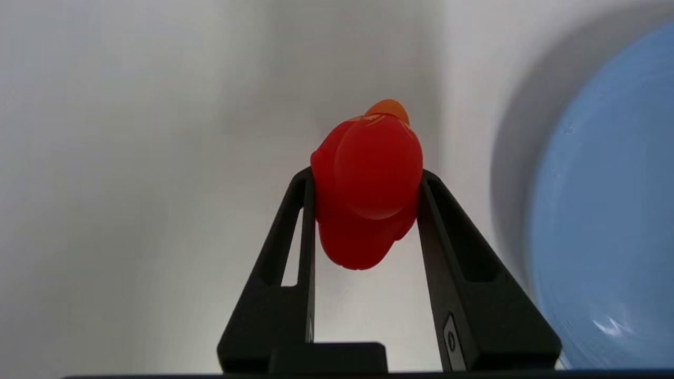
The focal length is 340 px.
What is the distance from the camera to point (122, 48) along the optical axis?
166 millimetres

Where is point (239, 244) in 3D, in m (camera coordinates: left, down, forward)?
(0.050, 0.025, 0.166)

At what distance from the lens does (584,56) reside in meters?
0.17

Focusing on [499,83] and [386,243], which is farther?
[499,83]

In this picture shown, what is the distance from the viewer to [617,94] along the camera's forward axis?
0.521 feet

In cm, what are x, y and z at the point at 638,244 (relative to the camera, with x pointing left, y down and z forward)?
(-15.1, 2.6, 17.2)

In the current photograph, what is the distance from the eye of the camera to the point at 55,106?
16.4cm

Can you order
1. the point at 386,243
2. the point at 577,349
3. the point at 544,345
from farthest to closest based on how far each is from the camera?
the point at 577,349 → the point at 386,243 → the point at 544,345

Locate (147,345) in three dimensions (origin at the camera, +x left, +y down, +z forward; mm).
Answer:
(95, 74, 164)

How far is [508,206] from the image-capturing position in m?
0.17

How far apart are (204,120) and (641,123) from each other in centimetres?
21.8

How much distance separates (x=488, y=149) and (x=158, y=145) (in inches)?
6.47

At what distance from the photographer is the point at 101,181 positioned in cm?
16.4

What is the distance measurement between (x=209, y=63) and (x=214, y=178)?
0.187 ft

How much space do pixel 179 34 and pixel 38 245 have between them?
0.12 metres

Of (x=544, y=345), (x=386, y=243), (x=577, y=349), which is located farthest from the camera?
(x=577, y=349)

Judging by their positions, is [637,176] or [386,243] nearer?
[386,243]

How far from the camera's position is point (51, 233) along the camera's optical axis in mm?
163

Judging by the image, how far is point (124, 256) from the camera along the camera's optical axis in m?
0.16

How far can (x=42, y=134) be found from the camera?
16.4 centimetres

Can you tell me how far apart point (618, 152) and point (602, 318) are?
0.08 m

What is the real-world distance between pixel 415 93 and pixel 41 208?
191mm

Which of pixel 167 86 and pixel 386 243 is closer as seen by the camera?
pixel 386 243
